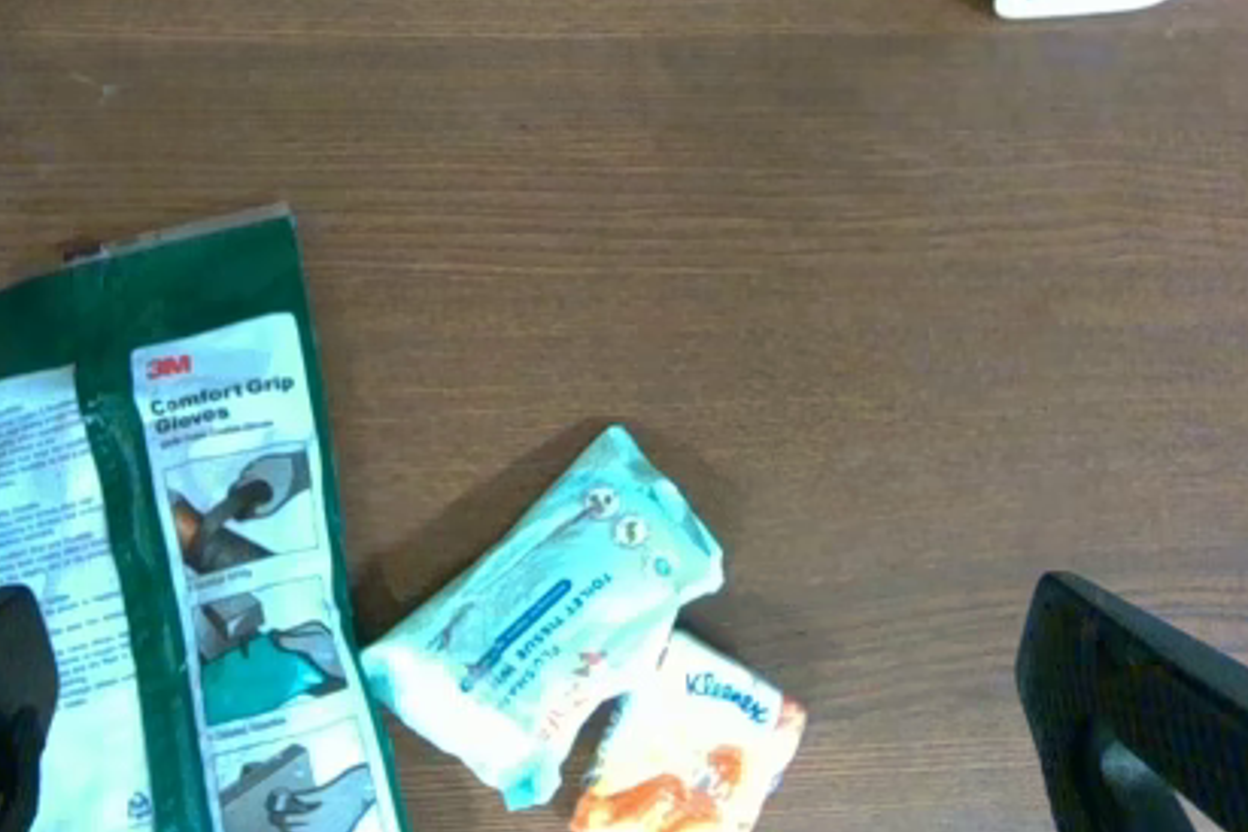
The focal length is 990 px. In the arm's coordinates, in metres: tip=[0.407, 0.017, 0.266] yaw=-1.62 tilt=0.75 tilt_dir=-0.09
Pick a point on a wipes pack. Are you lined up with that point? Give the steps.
Wipes pack: at (535, 636)
Going straight down, the gripper lands at: (506, 599)
Gap right in the picture: about 0.010 m
Gap up in the picture: about -0.011 m
Picture right, in the arm's axes = (cos(yaw), sin(yaw)) = (cos(-1.62), sin(-1.62)) = (-0.049, -0.999)
Picture up, in the arm's axes = (-sin(yaw), cos(yaw)) = (0.999, -0.049)
Move = gap right * picture right + gap up * picture up = 0.010 * (-0.049, -0.999) + (-0.011) * (0.999, -0.049) = (-0.011, -0.009) m
Target = tip + move = (0.407, 0.017) + (-0.011, -0.009) = (0.396, 0.008) m
Length of the move = sqrt((-0.011)^2 + (-0.009)^2) = 0.014 m
Lined up (within 0.02 m)? 0.014 < 0.02, so yes
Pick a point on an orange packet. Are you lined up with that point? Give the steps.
Orange packet: at (705, 730)
Going straight down, the gripper lands at: (506, 599)
Gap right in the picture: about 0.067 m
Gap up in the picture: about -0.041 m
Picture right, in the arm's axes = (cos(yaw), sin(yaw)) = (cos(-1.62), sin(-1.62)) = (-0.049, -0.999)
Picture up, in the arm's axes = (-sin(yaw), cos(yaw)) = (0.999, -0.049)
Move = gap right * picture right + gap up * picture up = 0.067 * (-0.049, -0.999) + (-0.041) * (0.999, -0.049) = (-0.044, -0.065) m
Target = tip + move = (0.407, 0.017) + (-0.044, -0.065) = (0.363, -0.048) m
Length of the move = sqrt((-0.044)^2 + (-0.065)^2) = 0.078 m
Lined up (within 0.02 m)? 0.078 >= 0.02, so no
